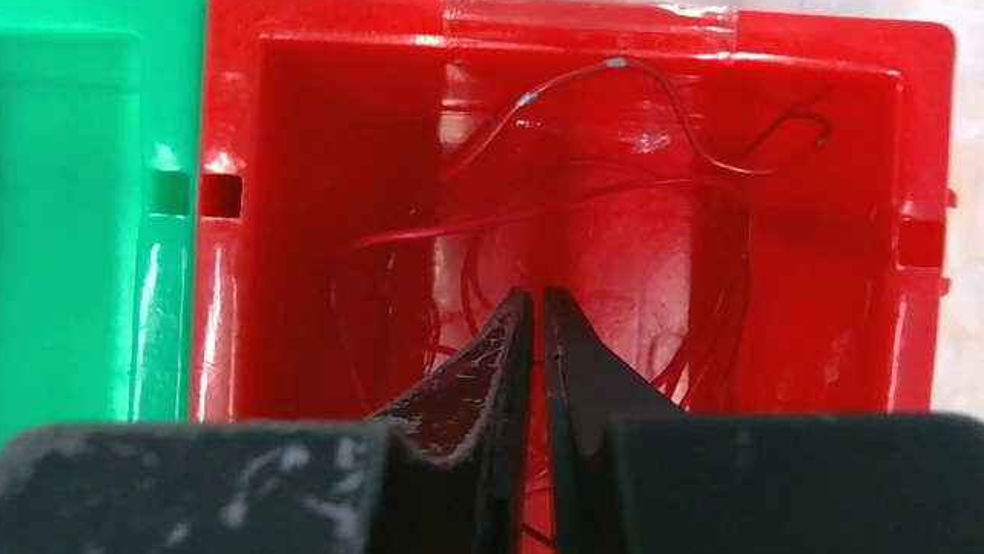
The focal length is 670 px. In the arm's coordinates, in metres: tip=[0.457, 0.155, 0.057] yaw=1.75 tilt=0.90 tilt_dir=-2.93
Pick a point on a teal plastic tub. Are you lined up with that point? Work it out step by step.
Teal plastic tub: pixel (52, 60)
Where the gripper would land if lowered vertically: (547, 285)
Error right in the image ≈ -0.093 m
Error up in the image ≈ 0.048 m
Image right, in the arm's axes = (cos(yaw), sin(yaw)) = (cos(1.75), sin(1.75)) = (-0.178, 0.984)
Image up, in the arm's axes = (-sin(yaw), cos(yaw)) = (-0.984, -0.178)
Move = error right × image right + error up × image up = -0.093 × (-0.178, 0.984) + 0.048 × (-0.984, -0.178) = (-0.031, -0.100) m
Target = tip + move = (0.457, 0.155) + (-0.031, -0.100) = (0.426, 0.055) m
Length of the move = √((-0.031)² + (-0.100)²) = 0.105 m
Lined up (within 0.02 m)? 0.105 ≥ 0.02, so no
